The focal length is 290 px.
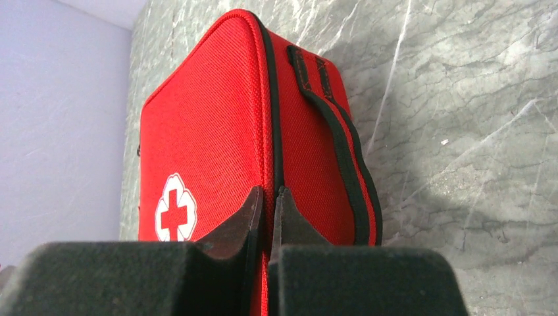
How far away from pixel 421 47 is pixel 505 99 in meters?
0.062

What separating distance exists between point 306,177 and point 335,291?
0.124 m

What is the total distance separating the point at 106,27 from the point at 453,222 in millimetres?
895

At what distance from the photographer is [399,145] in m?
0.196

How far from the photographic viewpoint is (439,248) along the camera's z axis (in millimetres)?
171

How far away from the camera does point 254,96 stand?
0.151 m

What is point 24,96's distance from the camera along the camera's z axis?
2.012 ft

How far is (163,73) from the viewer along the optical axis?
0.547 m

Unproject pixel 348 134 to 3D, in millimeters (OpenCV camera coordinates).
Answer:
(39, -13, 172)

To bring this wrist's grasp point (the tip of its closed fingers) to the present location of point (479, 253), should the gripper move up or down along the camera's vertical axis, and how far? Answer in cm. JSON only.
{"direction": "down", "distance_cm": 3.5}

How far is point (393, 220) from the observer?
19.3cm

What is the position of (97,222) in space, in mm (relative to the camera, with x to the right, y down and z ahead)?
(-443, 156, 669)

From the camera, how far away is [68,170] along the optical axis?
0.645m

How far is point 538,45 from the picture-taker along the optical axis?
14.7 cm

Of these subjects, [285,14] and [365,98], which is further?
[285,14]

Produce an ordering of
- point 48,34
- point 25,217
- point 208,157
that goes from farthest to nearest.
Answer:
point 48,34 → point 25,217 → point 208,157

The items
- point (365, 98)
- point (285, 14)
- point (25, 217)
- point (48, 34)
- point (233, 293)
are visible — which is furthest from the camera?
point (48, 34)

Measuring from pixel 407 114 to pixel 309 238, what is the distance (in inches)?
5.73

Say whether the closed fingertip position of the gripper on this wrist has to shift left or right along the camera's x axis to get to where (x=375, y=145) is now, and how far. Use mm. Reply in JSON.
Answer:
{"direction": "right", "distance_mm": 72}

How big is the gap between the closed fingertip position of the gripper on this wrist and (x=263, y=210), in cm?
4.3

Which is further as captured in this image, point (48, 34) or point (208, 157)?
point (48, 34)

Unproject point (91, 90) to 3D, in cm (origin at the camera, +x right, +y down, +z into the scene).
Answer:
(-47.7, -16.4, 70.1)

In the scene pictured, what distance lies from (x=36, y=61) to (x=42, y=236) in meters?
0.387

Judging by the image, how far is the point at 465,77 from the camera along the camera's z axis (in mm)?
170

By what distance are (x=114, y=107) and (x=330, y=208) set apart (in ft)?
2.465

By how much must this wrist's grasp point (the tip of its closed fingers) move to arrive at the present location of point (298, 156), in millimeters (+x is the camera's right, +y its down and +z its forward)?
(13, -19, 5)

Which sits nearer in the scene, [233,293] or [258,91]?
[233,293]
